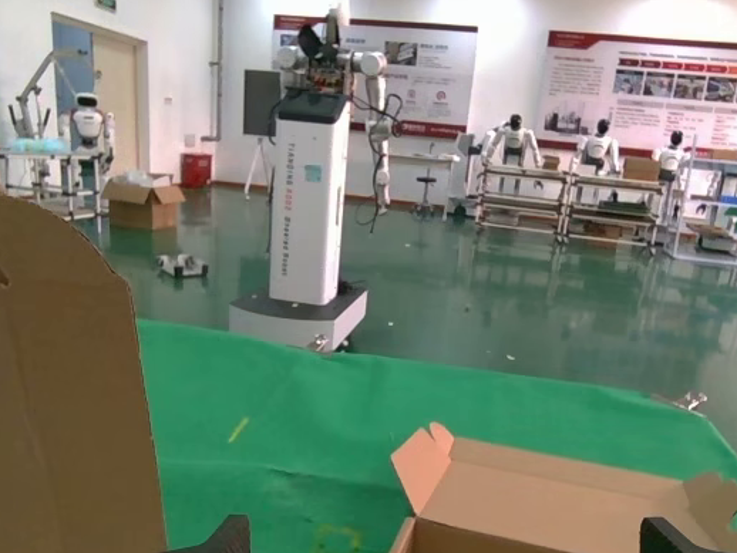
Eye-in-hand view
Query: In this picture, how far from the camera is the surface at [477, 73]? Answer in m.
Result: Looks like 6.29 m.
Query: What's the camera depth reading for the box @ [585, 516]? Answer in m.
Result: Somewhere near 0.48 m.
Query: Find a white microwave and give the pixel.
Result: I can't find the white microwave in this picture.
